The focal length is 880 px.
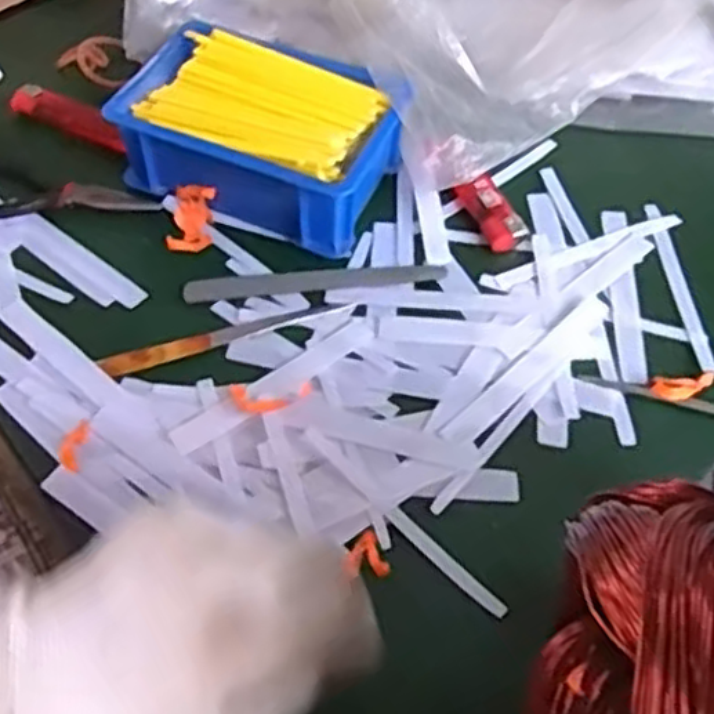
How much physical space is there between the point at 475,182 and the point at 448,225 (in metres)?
0.03

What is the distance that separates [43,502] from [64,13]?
0.41 metres

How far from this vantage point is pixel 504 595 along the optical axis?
37.2 centimetres

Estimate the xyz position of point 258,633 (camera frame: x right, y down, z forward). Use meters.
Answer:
(-0.029, 0.079, 0.259)

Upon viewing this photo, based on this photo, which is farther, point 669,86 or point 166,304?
point 669,86

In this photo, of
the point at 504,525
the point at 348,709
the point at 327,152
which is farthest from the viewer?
the point at 327,152

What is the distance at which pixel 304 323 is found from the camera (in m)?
0.44

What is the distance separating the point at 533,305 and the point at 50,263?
0.26 m

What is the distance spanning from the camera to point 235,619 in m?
0.26

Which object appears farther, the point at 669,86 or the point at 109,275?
the point at 669,86

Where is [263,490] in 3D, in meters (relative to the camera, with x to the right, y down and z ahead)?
(-0.042, 0.058, 0.388)

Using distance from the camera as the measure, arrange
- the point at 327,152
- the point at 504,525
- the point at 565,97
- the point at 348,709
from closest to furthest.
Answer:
the point at 348,709 → the point at 504,525 → the point at 327,152 → the point at 565,97

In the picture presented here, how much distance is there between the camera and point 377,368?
16.80 inches

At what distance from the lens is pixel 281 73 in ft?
1.56

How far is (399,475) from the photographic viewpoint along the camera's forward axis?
0.40 meters

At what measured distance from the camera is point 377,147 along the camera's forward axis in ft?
1.45

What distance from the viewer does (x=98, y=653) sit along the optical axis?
0.26 meters

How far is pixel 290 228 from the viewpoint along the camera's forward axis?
18.94 inches

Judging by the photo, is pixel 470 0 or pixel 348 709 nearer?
pixel 348 709

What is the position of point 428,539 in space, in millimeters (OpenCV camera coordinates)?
(29, 76, 384)

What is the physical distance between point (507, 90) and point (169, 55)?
19.4 centimetres

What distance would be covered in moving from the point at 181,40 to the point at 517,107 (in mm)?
196

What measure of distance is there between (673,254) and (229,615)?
12.83 inches
